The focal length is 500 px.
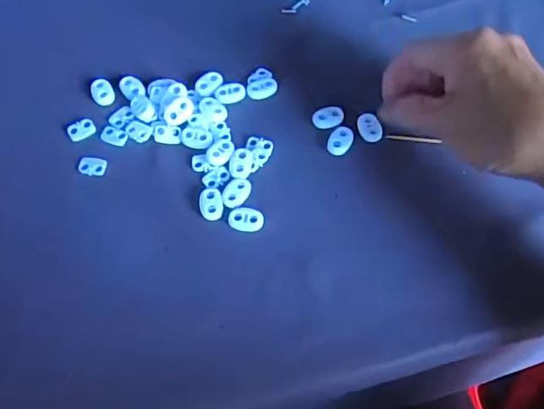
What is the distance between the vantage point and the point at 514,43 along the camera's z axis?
0.896 ft

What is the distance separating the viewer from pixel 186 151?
0.348 meters

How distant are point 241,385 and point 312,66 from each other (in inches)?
9.05

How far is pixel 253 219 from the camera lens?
322 millimetres

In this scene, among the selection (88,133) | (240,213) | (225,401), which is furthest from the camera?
(88,133)

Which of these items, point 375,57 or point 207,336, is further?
point 375,57

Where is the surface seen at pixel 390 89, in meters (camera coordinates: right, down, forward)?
(0.080, -0.078, 0.335)

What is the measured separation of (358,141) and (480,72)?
101 mm

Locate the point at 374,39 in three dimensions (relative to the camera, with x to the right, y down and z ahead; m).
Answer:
(0.079, -0.126, 0.381)

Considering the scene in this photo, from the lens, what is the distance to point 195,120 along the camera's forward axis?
355 mm

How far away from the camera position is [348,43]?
381mm

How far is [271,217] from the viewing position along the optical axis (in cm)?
32.4

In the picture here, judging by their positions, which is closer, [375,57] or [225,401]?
[225,401]

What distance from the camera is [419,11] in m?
0.395

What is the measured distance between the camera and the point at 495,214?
12.65 inches

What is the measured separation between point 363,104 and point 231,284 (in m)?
0.160

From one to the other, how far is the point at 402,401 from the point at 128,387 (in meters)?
0.183

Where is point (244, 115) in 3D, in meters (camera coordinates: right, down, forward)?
(-0.020, -0.065, 0.359)

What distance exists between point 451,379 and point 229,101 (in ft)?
0.815

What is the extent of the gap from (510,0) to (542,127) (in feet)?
0.694

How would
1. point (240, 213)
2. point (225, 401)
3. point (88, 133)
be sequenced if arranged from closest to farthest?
point (225, 401) → point (240, 213) → point (88, 133)

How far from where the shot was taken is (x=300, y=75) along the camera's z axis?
0.370 metres
